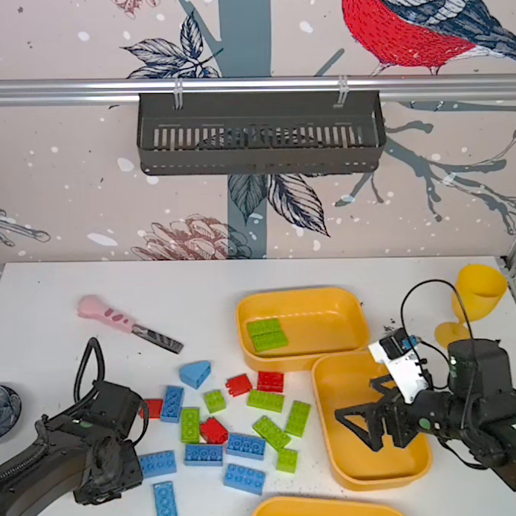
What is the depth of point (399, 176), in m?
1.140
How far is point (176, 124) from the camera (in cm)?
97.4
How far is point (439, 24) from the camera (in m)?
0.919
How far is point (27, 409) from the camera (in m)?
1.008
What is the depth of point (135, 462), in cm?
83.1
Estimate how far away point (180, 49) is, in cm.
94.9
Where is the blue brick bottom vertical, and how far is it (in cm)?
(165, 496), 89.9 cm
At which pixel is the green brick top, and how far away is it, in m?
(275, 403), 1.007 m
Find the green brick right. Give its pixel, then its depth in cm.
(299, 413), 100.2 cm
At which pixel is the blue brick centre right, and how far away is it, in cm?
(239, 445), 94.9 cm
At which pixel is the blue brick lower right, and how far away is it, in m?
(239, 477), 0.910 m
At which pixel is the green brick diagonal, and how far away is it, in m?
(266, 427), 0.982 m
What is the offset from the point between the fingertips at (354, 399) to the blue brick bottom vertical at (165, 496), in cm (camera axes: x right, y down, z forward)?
-29.0, 17.0, 7.6
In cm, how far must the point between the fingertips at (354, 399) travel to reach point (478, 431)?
21.5
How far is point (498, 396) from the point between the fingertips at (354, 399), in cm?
22.2
